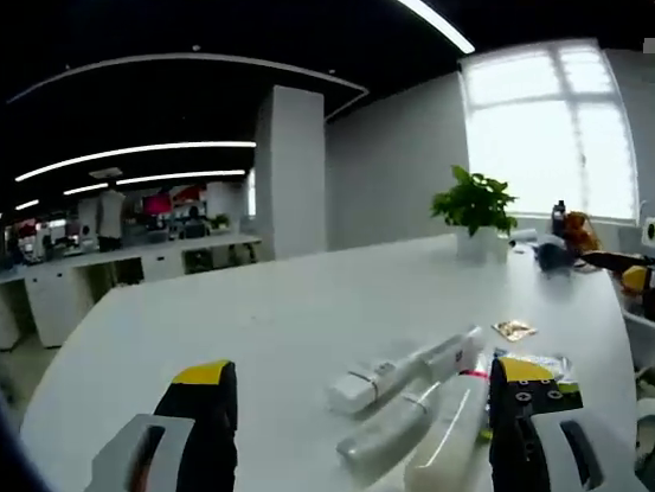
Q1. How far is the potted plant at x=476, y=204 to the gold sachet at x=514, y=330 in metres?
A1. 0.666

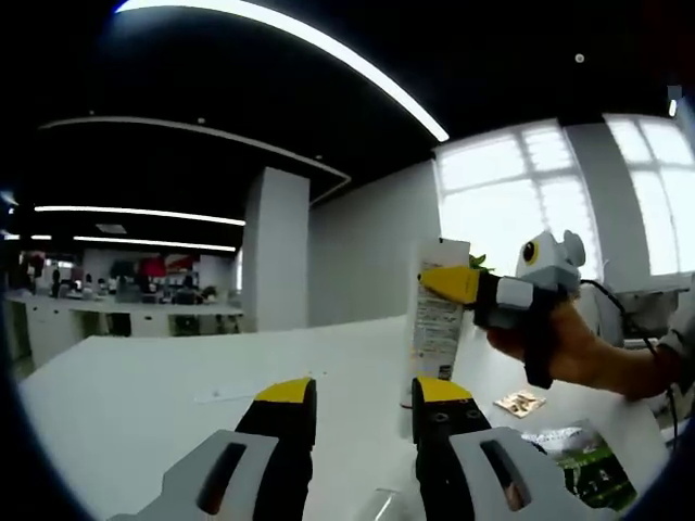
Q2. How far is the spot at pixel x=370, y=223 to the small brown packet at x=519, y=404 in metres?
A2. 3.179

